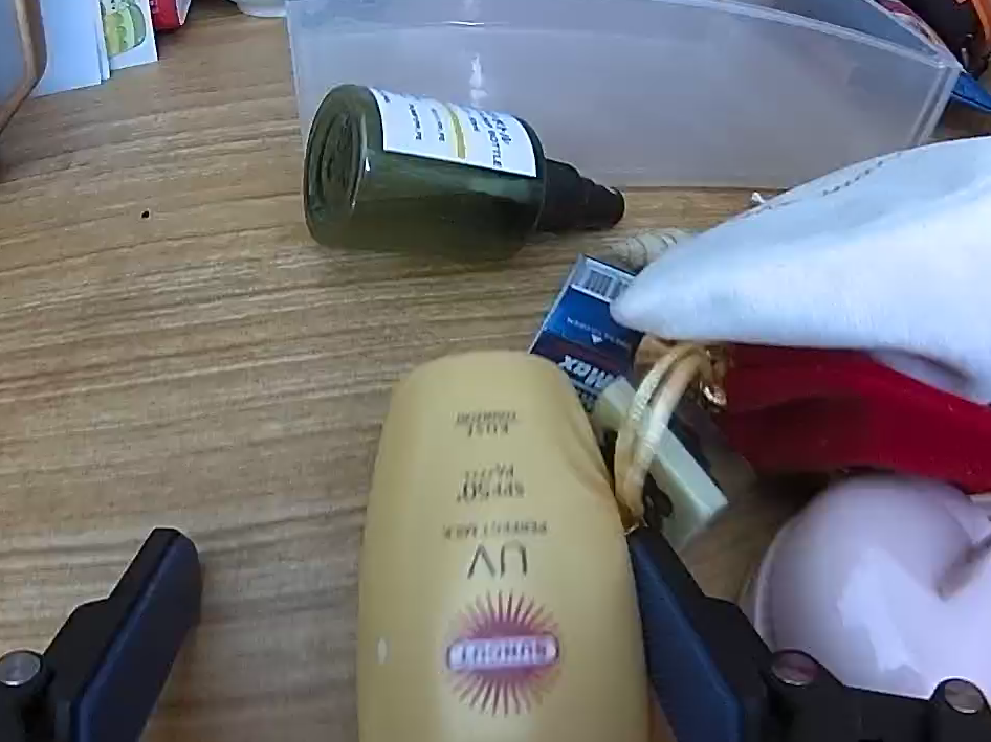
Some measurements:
Q: Counting sideways only, which of the red pouch or the dark green bottle at 431,180 sits farther from the left side of the frame?
Options: the dark green bottle | the red pouch
A: the red pouch
Q: Would a person facing the camera see the yellow sunscreen bottle at 502,635 to the right of the red pouch?
Options: no | yes
A: yes
Q: If a scanner read this picture from top to bottom, which of the red pouch or the dark green bottle at 431,180 would get scanned first?
Options: the red pouch | the dark green bottle
A: the dark green bottle
Q: Would the yellow sunscreen bottle at 502,635 need a longer hook than the dark green bottle at 431,180 to pull it in to the camera?
Options: yes | no
A: no
Q: If I tell someone to run a cable straight from the camera to one object, which needs more cable, the red pouch or the dark green bottle at 431,180?
Options: the dark green bottle | the red pouch
A: the dark green bottle
